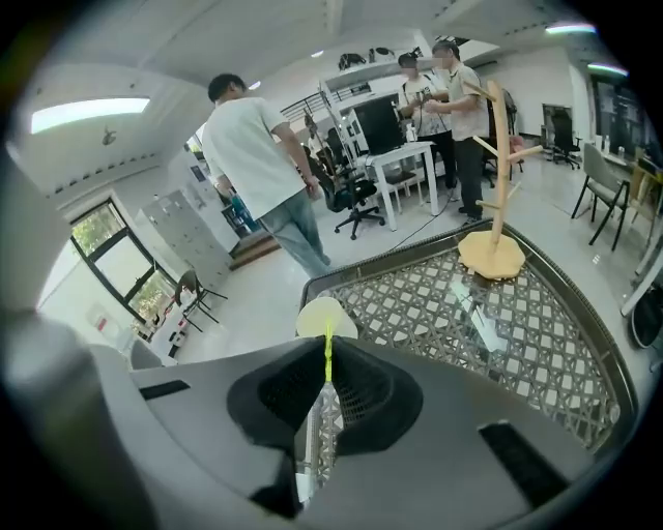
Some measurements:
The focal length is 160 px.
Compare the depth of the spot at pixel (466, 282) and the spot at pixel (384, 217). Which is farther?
spot at pixel (384, 217)
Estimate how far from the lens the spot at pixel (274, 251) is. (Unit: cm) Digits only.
240
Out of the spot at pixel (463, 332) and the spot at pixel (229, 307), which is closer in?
spot at pixel (463, 332)
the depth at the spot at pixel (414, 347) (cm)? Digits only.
24
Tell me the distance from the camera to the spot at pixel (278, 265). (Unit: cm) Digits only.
203
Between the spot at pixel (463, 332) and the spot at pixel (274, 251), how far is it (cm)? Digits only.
250
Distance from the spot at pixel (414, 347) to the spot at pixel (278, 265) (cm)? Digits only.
200
